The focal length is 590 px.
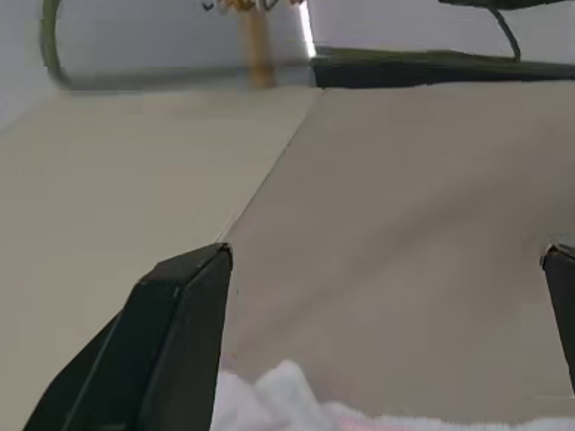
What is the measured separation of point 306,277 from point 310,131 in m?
0.257

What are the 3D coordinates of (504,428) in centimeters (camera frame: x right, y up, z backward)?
(11.3, -11.1, -29.2)

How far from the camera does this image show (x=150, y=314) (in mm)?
73

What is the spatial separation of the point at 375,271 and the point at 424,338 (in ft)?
0.252

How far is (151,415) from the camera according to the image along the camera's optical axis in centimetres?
6.3

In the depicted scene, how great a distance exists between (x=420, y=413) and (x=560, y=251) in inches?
9.47

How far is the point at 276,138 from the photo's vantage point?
2.085ft

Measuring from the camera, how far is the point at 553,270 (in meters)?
0.101

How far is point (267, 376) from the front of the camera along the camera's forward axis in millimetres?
342

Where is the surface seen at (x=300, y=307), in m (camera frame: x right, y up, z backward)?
(0.009, -0.065, -0.408)

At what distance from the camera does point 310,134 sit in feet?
2.109

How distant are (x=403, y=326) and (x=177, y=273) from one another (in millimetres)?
311

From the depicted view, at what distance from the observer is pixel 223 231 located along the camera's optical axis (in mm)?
500

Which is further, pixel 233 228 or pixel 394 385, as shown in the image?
pixel 233 228

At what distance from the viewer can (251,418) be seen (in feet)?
1.036

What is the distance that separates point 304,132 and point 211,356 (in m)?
0.573

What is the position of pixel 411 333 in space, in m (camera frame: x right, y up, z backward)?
(0.079, -0.076, -0.366)

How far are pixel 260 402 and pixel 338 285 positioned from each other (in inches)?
4.77

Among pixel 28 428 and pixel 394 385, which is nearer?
pixel 28 428

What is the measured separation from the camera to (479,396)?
316mm

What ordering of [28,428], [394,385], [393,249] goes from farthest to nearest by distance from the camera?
[393,249], [394,385], [28,428]

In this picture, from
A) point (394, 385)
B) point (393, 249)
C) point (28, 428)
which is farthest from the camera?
point (393, 249)
